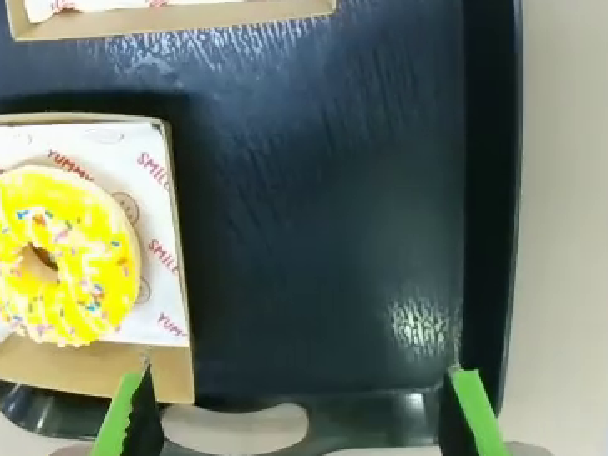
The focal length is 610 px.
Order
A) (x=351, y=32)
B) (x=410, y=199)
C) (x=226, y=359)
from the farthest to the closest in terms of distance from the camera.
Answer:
1. (x=226, y=359)
2. (x=410, y=199)
3. (x=351, y=32)

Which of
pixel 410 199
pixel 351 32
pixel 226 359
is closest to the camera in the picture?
pixel 351 32

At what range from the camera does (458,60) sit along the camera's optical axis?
0.245m

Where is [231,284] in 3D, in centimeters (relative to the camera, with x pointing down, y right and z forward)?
(2.8, -3.6, 30.0)

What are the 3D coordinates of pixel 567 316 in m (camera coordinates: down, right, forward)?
(0.047, 0.139, 0.298)

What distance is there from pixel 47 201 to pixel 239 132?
0.297ft

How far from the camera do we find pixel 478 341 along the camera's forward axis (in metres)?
0.292

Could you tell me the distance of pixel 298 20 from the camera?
24.3cm

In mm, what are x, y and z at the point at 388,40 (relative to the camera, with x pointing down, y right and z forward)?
(-78, 36, 244)

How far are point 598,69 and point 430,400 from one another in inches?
7.53

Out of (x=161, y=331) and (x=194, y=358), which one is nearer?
(x=161, y=331)

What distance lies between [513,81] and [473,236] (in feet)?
0.262

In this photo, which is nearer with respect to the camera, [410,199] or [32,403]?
[410,199]

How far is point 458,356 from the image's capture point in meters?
0.308

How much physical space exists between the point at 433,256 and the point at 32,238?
0.612ft

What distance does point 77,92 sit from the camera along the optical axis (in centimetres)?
26.3

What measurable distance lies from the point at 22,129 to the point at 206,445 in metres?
0.202

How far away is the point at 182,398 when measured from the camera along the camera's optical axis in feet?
0.945

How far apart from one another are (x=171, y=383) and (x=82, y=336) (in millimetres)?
50

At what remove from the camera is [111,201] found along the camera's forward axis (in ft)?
0.829

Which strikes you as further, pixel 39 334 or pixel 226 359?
pixel 226 359

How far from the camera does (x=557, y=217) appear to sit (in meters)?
0.276

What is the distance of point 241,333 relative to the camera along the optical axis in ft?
1.022
